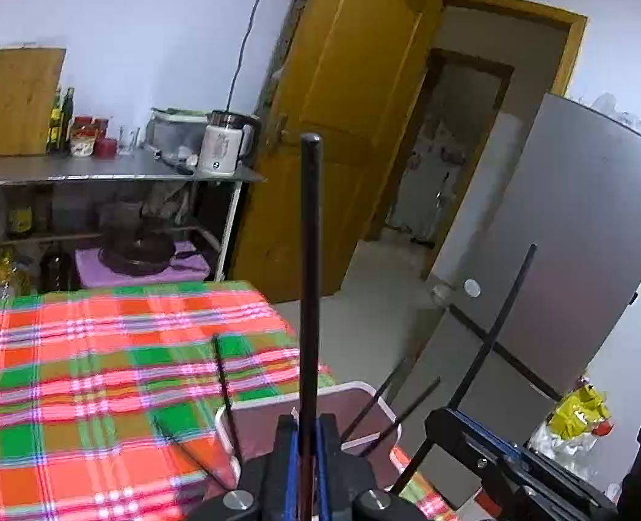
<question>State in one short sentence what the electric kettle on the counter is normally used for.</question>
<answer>It is normally used for boiling water.</answer>
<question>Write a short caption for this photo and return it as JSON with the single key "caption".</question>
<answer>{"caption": "A kitchen with a plaid-covered table, a metal counter, a grey fridge and an open wooden door"}</answer>
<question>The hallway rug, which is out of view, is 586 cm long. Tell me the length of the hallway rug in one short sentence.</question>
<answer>The hallway rug is 586 cm long.</answer>
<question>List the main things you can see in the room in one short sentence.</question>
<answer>There is a table with a plaid cloth, a bin, a metal counter with a kettle, bottles and jars, a wooden door and a grey fridge.</answer>
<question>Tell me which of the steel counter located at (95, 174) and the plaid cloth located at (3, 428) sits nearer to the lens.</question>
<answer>The plaid cloth</answer>
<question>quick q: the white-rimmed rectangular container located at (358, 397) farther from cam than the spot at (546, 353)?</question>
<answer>Nope</answer>
